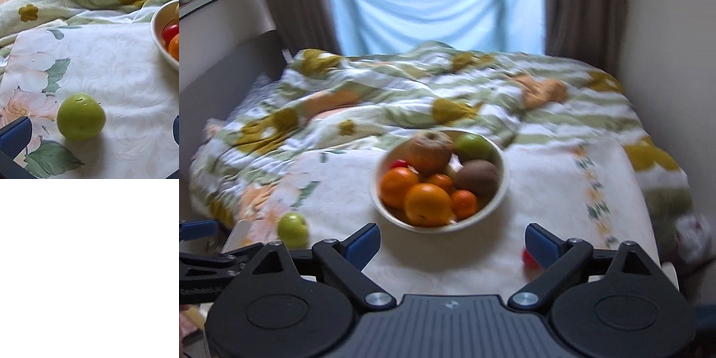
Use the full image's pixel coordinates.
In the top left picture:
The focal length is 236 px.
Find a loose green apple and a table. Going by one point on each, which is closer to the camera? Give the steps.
Loose green apple: pixel (80, 117), depth ≈ 24.1 cm
Table: pixel (133, 72), depth ≈ 33.3 cm
Depths: 24.1 < 33.3
Closer: loose green apple
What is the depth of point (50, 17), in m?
0.72
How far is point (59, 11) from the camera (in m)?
0.73
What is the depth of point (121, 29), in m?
0.40
